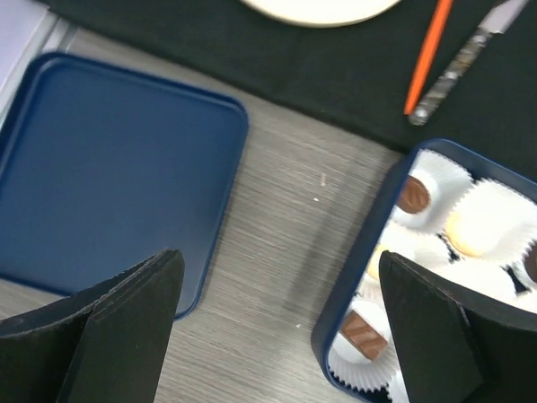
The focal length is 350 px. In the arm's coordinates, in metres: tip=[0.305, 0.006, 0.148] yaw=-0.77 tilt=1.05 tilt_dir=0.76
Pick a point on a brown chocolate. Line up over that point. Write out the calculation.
Brown chocolate: at (357, 332)
Spot straight below the gripper: (271, 269)
Error right in the image ≈ 0.062 m
Error up in the image ≈ -0.047 m
Image right, in the arm's axes = (cos(yaw), sin(yaw)) = (cos(-0.77), sin(-0.77)) = (0.718, -0.696)
Image up, in the arm's axes = (-sin(yaw), cos(yaw)) = (0.696, 0.718)
Move = error right × image right + error up × image up = 0.062 × (0.718, -0.696) + (-0.047) × (0.696, 0.718) = (0.012, -0.077) m
New position = tip + move = (0.305, 0.006) + (0.012, -0.077) = (0.317, -0.071) m
Length of the move = √(0.012² + (-0.077)²) = 0.078 m
Lined up already (within 0.02 m)? 0.078 ≥ 0.02, so no
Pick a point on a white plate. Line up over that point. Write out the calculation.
White plate: at (300, 13)
Spot straight below the gripper: (271, 269)
Error right in the image ≈ 0.022 m
Error up in the image ≈ 0.212 m
Image right, in the arm's axes = (cos(yaw), sin(yaw)) = (cos(-0.77), sin(-0.77)) = (0.718, -0.696)
Image up, in the arm's axes = (-sin(yaw), cos(yaw)) = (0.696, 0.718)
Move = error right × image right + error up × image up = 0.022 × (0.718, -0.696) + 0.212 × (0.696, 0.718) = (0.163, 0.137) m
New position = tip + move = (0.305, 0.006) + (0.163, 0.137) = (0.468, 0.143) m
Length of the move = √(0.163² + 0.137²) = 0.213 m
Lined up already (within 0.02 m)? 0.213 ≥ 0.02, so no
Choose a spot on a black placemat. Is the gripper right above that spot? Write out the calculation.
Black placemat: at (346, 75)
Spot straight below the gripper: (271, 269)
Error right in the image ≈ 0.060 m
Error up in the image ≈ 0.159 m
Image right, in the arm's axes = (cos(yaw), sin(yaw)) = (cos(-0.77), sin(-0.77)) = (0.718, -0.696)
Image up, in the arm's axes = (-sin(yaw), cos(yaw)) = (0.696, 0.718)
Move = error right × image right + error up × image up = 0.060 × (0.718, -0.696) + 0.159 × (0.696, 0.718) = (0.154, 0.072) m
New position = tip + move = (0.305, 0.006) + (0.154, 0.072) = (0.459, 0.078) m
Length of the move = √(0.154² + 0.072²) = 0.170 m
Lined up (within 0.02 m)? 0.170 ≥ 0.02, so no
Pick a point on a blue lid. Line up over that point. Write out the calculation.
Blue lid: at (120, 157)
Spot straight below the gripper: (271, 269)
Error right in the image ≈ -0.123 m
Error up in the image ≈ 0.090 m
Image right, in the arm's axes = (cos(yaw), sin(yaw)) = (cos(-0.77), sin(-0.77)) = (0.718, -0.696)
Image up, in the arm's axes = (-sin(yaw), cos(yaw)) = (0.696, 0.718)
Move = error right × image right + error up × image up = -0.123 × (0.718, -0.696) + 0.090 × (0.696, 0.718) = (-0.026, 0.150) m
New position = tip + move = (0.305, 0.006) + (-0.026, 0.150) = (0.279, 0.156) m
Length of the move = √((-0.026)² + 0.150²) = 0.152 m
Lined up already (within 0.02 m)? 0.152 ≥ 0.02, so no
